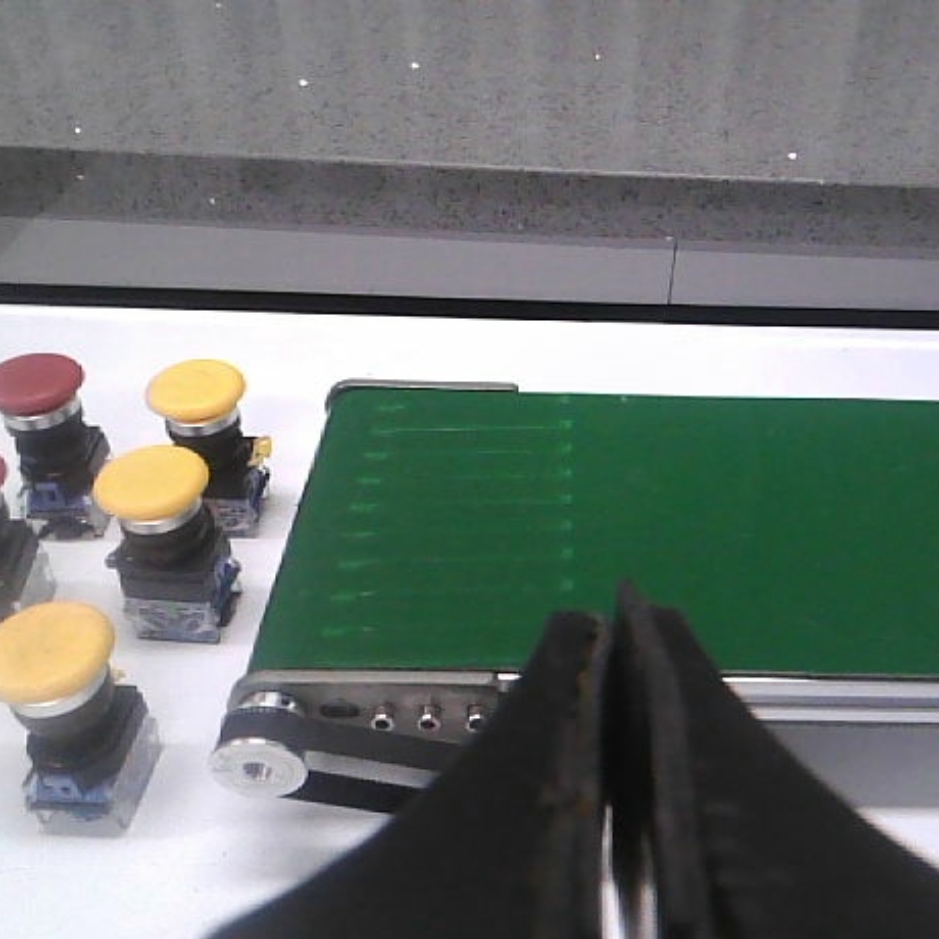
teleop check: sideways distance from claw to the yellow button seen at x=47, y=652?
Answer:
16.7 cm to the left.
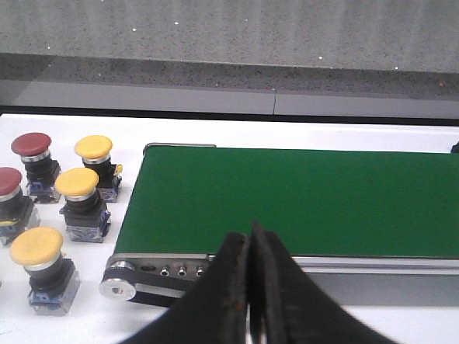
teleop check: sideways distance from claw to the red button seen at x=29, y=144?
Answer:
22.6 cm to the left.
